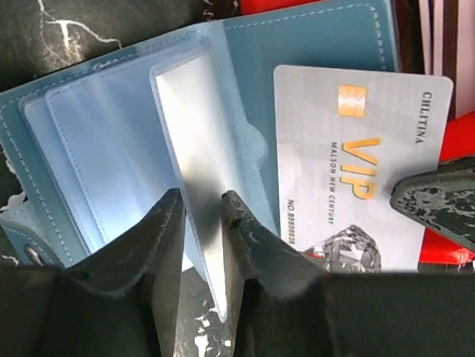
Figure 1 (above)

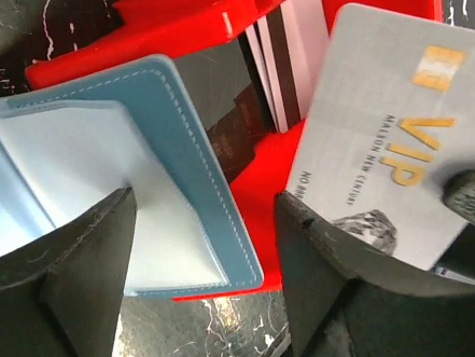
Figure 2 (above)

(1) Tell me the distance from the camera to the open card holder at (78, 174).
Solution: 0.145 m
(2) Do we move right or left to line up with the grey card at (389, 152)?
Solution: right
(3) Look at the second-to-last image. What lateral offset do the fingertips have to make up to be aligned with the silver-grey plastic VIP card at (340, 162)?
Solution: right by 0.049 m
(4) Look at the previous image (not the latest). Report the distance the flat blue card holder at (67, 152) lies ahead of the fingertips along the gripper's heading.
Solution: 0.012 m
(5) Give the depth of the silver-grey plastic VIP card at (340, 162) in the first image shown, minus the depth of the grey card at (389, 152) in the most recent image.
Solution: 0.031 m
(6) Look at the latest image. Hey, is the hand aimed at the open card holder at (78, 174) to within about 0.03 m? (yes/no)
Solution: no
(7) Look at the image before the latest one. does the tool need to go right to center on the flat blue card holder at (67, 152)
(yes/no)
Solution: no
